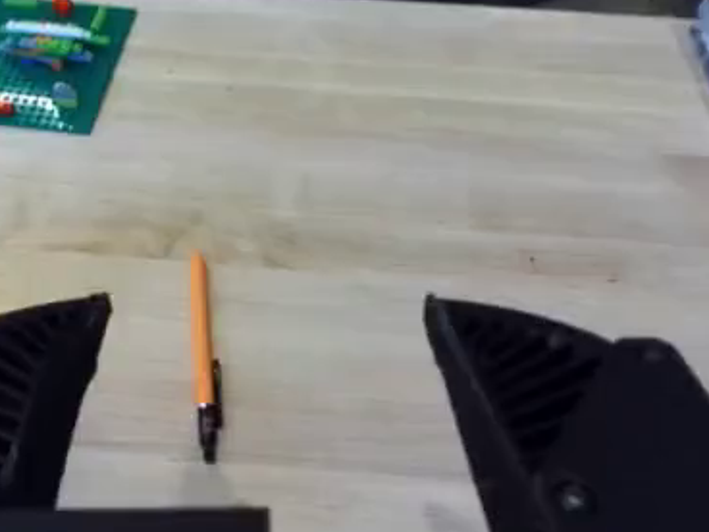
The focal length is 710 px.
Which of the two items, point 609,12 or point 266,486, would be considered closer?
point 266,486

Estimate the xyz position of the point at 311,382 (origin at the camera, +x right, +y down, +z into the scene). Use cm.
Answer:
(-2.8, 7.3, 44.1)

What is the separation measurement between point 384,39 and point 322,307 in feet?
0.94

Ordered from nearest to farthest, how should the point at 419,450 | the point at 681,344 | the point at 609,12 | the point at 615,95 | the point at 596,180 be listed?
the point at 419,450 → the point at 681,344 → the point at 596,180 → the point at 615,95 → the point at 609,12

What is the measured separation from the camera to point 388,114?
1.911 feet

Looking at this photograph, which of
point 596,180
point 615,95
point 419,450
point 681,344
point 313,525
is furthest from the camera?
point 615,95

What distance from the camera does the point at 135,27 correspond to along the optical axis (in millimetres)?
610

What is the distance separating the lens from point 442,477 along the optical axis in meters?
0.42

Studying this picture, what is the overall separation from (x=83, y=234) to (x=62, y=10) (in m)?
0.25

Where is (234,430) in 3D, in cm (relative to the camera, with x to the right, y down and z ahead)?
(-7.2, 9.8, 41.7)

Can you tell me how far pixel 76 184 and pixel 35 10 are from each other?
210mm

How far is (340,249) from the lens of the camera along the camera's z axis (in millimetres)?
500

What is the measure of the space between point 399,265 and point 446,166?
103 millimetres

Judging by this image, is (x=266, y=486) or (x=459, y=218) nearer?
(x=266, y=486)

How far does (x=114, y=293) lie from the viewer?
45.6cm

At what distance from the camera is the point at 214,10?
24.97 inches

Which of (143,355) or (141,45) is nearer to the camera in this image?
(143,355)

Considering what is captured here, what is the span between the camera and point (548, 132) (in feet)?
1.94

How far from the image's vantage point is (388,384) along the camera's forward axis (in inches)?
17.64

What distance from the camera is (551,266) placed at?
51.5cm

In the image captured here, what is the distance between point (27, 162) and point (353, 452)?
0.32m

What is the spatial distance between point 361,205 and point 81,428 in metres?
0.25

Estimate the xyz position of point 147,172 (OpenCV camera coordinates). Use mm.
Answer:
(-157, -71, 517)
